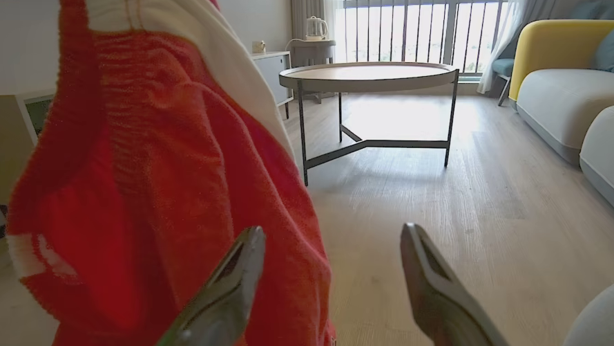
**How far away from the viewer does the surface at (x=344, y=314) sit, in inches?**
32.0

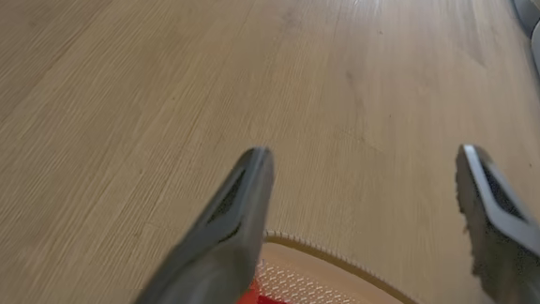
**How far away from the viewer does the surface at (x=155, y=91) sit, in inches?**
28.1

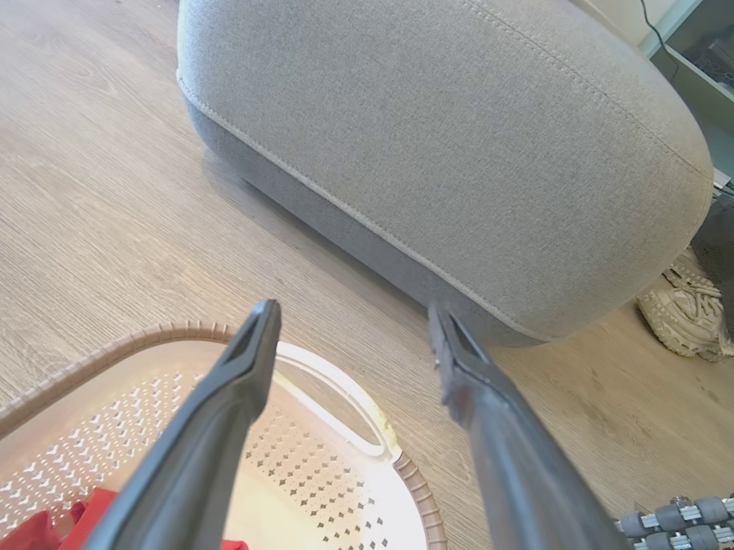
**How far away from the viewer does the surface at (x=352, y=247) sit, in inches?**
18.8

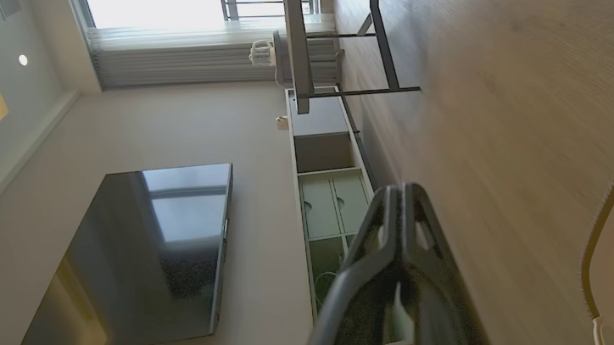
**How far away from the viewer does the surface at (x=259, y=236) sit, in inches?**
91.3

